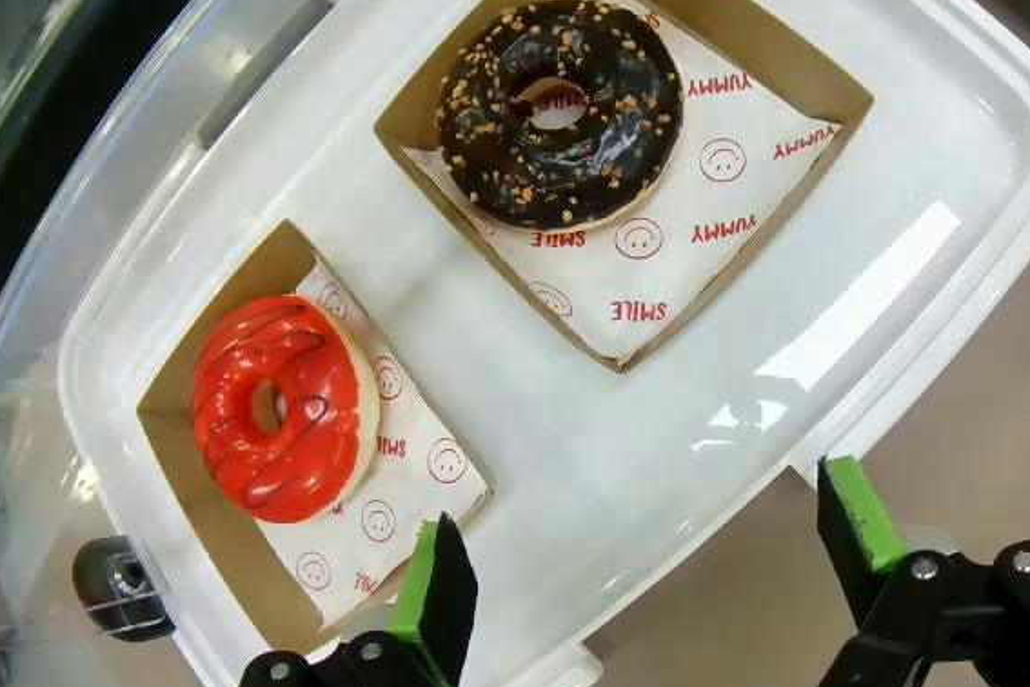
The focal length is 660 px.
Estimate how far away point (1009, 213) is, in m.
0.208
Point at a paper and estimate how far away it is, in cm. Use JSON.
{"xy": [618, 280], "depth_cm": 24.7}
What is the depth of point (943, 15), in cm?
21.5
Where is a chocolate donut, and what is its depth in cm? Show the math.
Location: (533, 177)
Opposite edges: (436, 114), (682, 114)
Apparent span = 682 - 436 = 246 px
Real span ≈ 9.2 cm
Distance = focal length * real span / apparent span = 660 * 9.2 / 246 = 24.7 cm
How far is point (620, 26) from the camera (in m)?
0.233
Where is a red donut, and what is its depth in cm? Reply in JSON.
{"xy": [284, 475], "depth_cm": 23.6}
